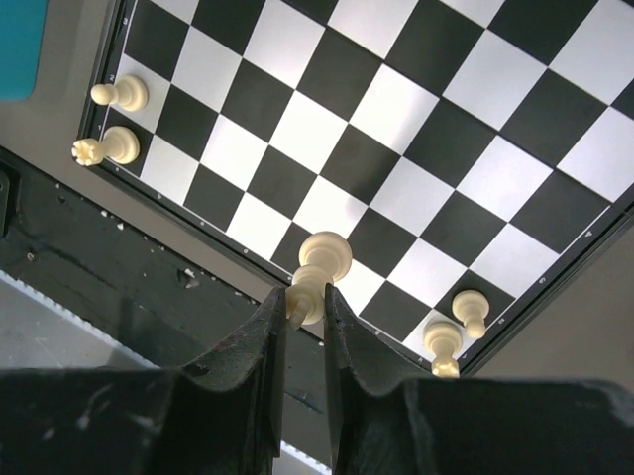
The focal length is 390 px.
Is the distance from the camera to the spot at <348, 156> greater than the distance to the spot at <36, 364>? no
What depth does the camera see the spot at <117, 79> at? 24.2 cm
Estimate depth: the spot at <537, 355>. 26.7 cm
